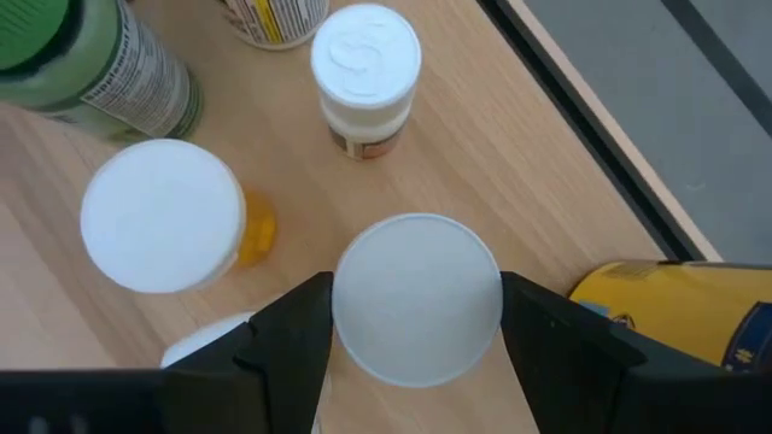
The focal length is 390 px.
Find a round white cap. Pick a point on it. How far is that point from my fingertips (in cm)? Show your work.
Where the fingertips would meet: pixel (421, 286), depth ≈ 10.9 cm
Round white cap: pixel (366, 50), depth ≈ 11.6 cm
Ahead = object depth − fingertip depth = 11.6 − 10.9 = 0.7 cm
Right of the fingertips ≈ -1.6 cm
Down from the fingertips ≈ -6.9 cm
Distance = √(ahead² + right² + down²) = √(0.7² + (-1.6)² + (-6.9)²) = 7.1 cm
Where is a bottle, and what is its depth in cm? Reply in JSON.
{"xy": [89, 71], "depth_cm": 11.4}
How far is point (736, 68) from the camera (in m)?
1.031
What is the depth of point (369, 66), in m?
0.116
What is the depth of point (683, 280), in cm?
11.9
